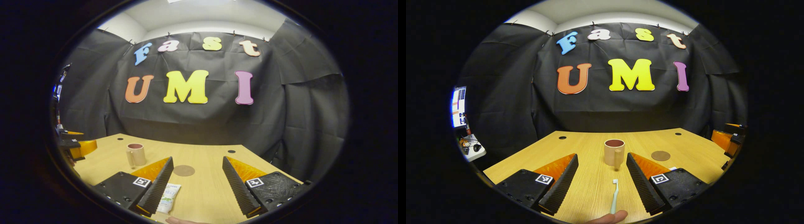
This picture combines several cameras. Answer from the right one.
Question: What depth does the camera see the beige cup @ <614, 152> at?
Answer: Somewhere near 29.6 cm.

Question: What depth does the camera see the wooden desktop @ <589, 149> at?
Answer: Somewhere near 44.0 cm.

Question: What depth does the camera see the round brown coaster @ <660, 155> at?
Answer: Somewhere near 34.1 cm.

Question: What depth does the camera see point <630, 145> at?
Answer: Somewhere near 47.2 cm.

Question: What depth does the camera see point <572, 153> at?
Answer: Somewhere near 39.7 cm.

